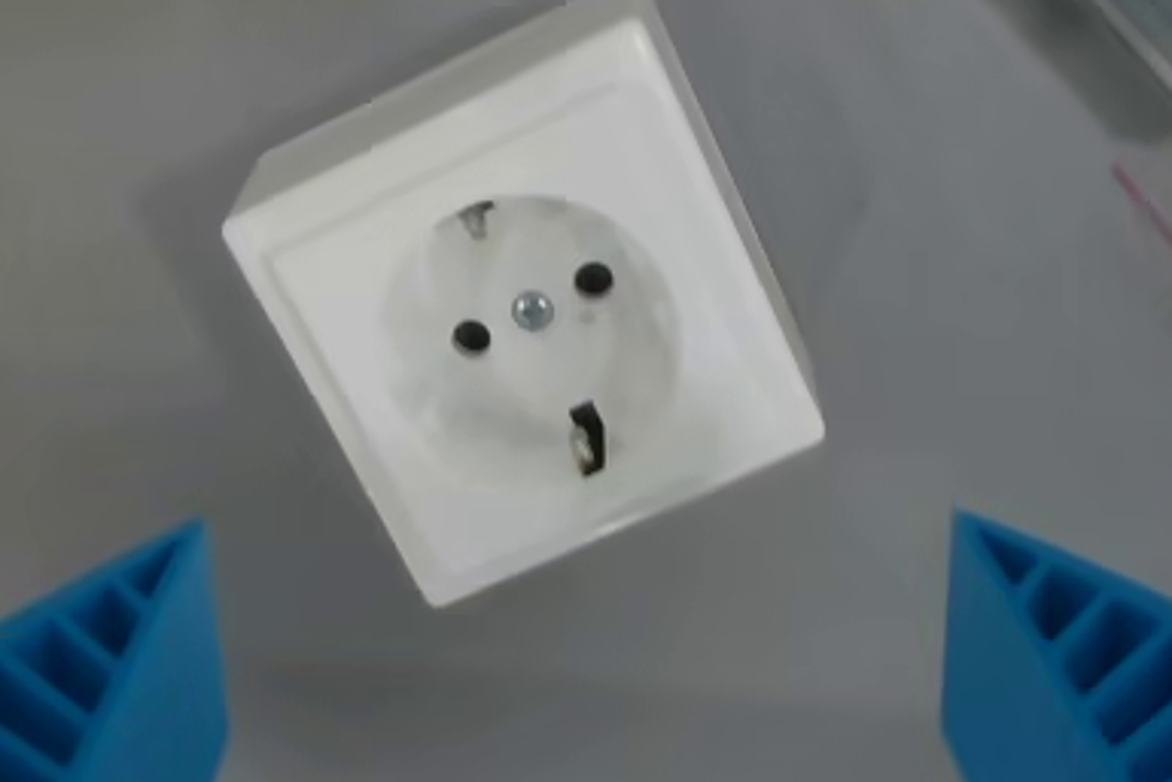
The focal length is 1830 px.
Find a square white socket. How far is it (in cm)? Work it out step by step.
Location: (616, 281)
Endpoints: (313, 393), (737, 200)
Size in the image = sqrt((737 - 313)**2 + (393 - 200)**2) = 466 px
True size ~ 6.2 cm
Depth = focal length * true size / size in the image = 1830 * 6.2 / 466 = 24.3 cm
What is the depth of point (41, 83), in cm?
28.0
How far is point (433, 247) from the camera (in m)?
0.248
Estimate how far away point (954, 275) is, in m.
0.288
